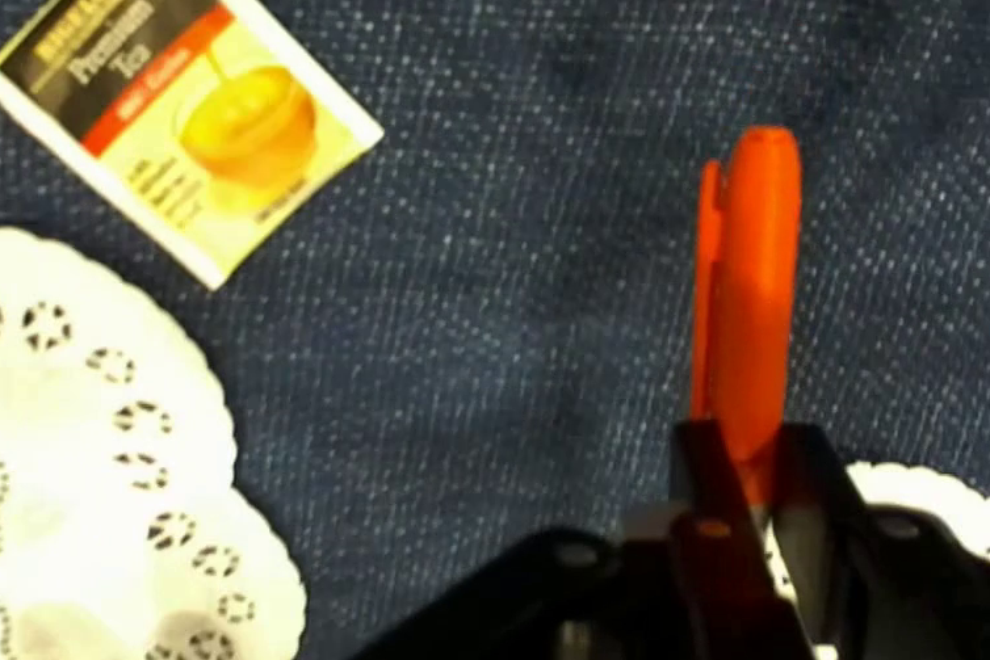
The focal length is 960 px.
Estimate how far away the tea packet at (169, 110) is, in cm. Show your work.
True size ≈ 5.6 cm
Edge pixels: (91, 188), (268, 12)
Size in the image = √((268 − 91)² + (188 − 12)²) = 250 px
Depth = focal length × true size / size in the image = 960 × 5.6 / 250 = 21.5 cm
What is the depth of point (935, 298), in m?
0.241
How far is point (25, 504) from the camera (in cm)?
24.6
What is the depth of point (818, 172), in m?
0.224
